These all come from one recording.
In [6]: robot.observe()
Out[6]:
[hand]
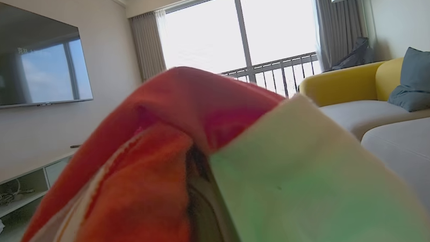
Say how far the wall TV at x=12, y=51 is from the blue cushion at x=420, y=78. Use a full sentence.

As the crow flies, the wall TV at x=12, y=51 to the blue cushion at x=420, y=78 is 2.54 m.

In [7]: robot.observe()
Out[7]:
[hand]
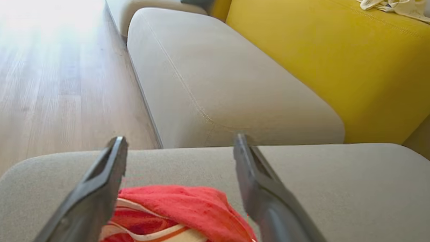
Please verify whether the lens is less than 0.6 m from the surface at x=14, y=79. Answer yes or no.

No.

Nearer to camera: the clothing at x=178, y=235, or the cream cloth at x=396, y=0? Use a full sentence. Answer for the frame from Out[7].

The clothing at x=178, y=235 and the cream cloth at x=396, y=0 differ in depth, and the closer of them is the clothing.

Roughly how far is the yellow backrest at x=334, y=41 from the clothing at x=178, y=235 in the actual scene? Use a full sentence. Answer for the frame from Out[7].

The Euclidean distance from the yellow backrest at x=334, y=41 to the clothing at x=178, y=235 measures 0.95 m.

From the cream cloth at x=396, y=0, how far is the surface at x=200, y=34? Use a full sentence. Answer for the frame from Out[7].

Between the cream cloth at x=396, y=0 and the surface at x=200, y=34, the distance is 0.70 m.

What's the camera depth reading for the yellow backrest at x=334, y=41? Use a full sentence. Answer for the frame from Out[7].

The distance between the camera and the yellow backrest at x=334, y=41 comes out to 0.98 m.

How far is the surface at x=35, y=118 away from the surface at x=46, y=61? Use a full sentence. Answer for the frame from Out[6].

The surface at x=35, y=118 and the surface at x=46, y=61 sit about 0.45 m from each other.

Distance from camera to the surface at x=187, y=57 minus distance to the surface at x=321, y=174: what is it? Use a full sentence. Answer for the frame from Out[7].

The additional distance from the camera to the surface at x=187, y=57, beyond the surface at x=321, y=174, is 0.32 m.

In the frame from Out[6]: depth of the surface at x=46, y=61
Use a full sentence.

From the lens, the surface at x=46, y=61 is about 1.89 m away.

